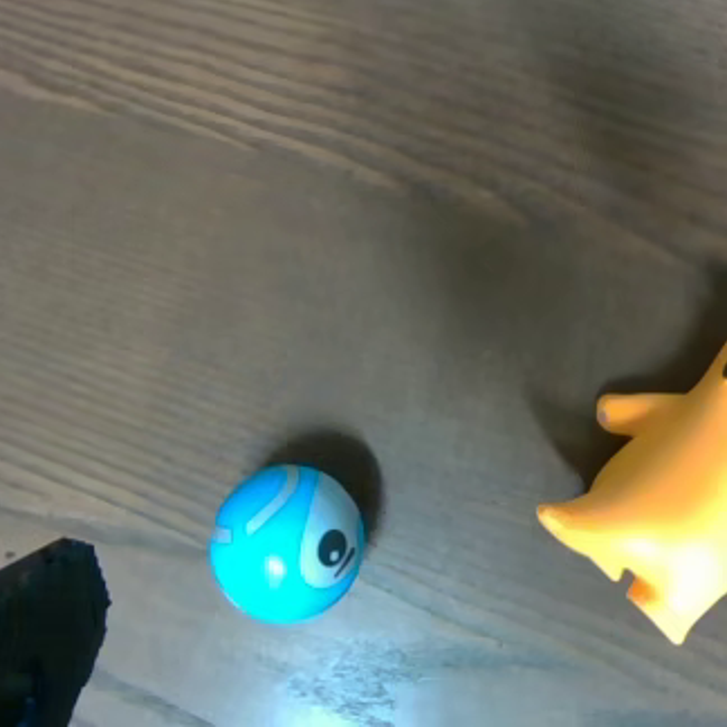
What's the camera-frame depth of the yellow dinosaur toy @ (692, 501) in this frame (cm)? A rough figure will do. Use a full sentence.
The camera sees the yellow dinosaur toy @ (692, 501) at a depth of 26 cm.
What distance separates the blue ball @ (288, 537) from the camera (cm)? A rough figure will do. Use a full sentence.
The blue ball @ (288, 537) sits 26 cm from the camera.
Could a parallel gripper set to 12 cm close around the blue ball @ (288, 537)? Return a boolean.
true
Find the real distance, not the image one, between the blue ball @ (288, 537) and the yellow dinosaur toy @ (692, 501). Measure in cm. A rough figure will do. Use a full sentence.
The yellow dinosaur toy @ (692, 501) lies at a distance from the blue ball @ (288, 537) of about 14 cm.
